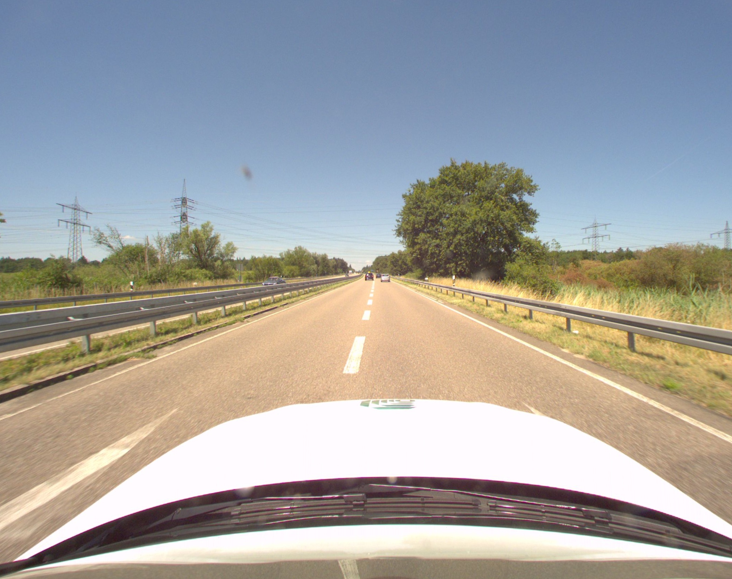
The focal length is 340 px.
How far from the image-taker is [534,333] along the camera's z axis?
787cm

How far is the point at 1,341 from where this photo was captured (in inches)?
208

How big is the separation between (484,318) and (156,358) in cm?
899

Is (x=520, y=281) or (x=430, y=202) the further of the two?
(x=430, y=202)

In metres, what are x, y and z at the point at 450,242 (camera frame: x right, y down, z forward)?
(9.68, -5.26, 37.69)

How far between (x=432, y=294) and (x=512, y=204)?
2151 centimetres

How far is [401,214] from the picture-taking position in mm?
52069

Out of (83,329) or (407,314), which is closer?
(83,329)

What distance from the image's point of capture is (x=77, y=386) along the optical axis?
16.7 feet

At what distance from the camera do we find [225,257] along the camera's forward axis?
63.1 metres

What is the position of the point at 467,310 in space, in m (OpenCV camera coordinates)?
(4.09, 0.83, 13.41)

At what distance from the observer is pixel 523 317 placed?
10.2 m

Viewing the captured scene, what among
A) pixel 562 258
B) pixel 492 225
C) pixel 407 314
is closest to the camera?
pixel 407 314

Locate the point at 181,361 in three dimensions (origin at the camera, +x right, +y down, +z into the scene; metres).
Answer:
(-3.36, 1.28, 6.43)

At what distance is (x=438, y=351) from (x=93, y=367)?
6.00 meters

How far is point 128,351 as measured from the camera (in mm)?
7028

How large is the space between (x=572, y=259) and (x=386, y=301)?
35.0m

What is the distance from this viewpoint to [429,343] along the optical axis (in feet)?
23.9

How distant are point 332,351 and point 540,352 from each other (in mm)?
3993

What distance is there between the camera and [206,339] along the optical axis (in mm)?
8537

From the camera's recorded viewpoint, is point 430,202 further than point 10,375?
Yes

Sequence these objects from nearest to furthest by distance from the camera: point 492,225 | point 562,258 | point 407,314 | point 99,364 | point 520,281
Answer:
point 99,364, point 407,314, point 520,281, point 492,225, point 562,258

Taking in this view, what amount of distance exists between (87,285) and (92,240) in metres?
10.6
